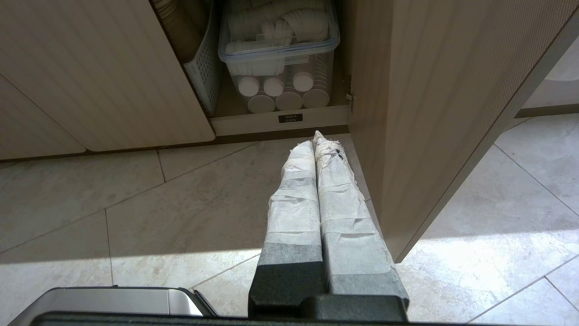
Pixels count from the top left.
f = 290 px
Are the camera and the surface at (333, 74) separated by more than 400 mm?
Yes.
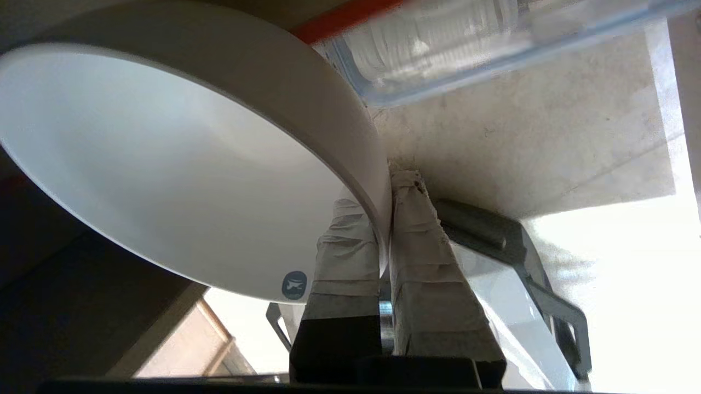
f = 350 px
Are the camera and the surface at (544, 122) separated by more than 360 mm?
Yes.
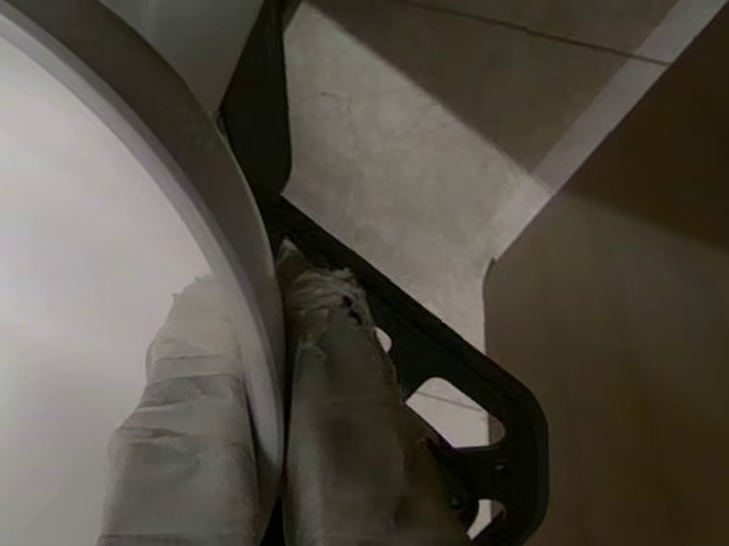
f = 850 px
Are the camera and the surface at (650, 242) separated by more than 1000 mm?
No.
